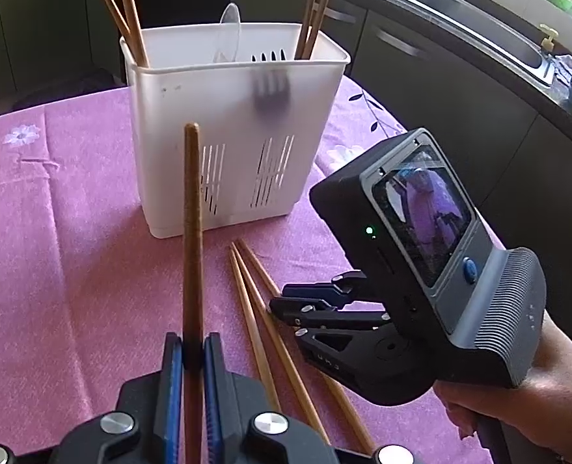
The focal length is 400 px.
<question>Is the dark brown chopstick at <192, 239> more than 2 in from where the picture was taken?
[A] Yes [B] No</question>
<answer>A</answer>
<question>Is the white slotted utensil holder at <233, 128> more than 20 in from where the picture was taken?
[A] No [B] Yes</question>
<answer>A</answer>
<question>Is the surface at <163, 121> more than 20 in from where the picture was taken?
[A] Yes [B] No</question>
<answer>B</answer>
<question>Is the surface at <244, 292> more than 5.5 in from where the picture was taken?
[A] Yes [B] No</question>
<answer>A</answer>
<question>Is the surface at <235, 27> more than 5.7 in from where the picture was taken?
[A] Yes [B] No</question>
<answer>A</answer>
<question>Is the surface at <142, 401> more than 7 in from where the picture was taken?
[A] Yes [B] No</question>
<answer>B</answer>
